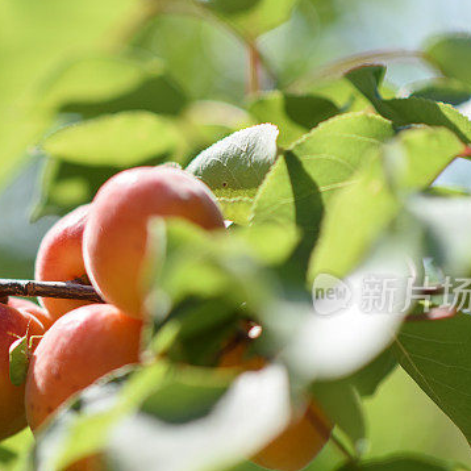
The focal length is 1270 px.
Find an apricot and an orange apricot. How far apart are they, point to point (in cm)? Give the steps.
Apricot: at (79, 367), depth ~ 33.6 cm
Orange apricot: at (132, 225), depth ~ 33.1 cm
Gap in the image plane ~ 4.0 cm
Depth gap = 33.6 - 33.1 = 0.5 cm
Distance = sqrt(gap in the image plane**2 + depth gap**2) = sqrt(4.0**2 + 0.5**2) = 4.0 cm
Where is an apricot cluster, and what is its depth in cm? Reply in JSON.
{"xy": [74, 324], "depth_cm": 34.5}
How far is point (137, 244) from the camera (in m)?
0.330
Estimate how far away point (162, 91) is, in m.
0.533
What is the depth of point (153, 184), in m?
0.334
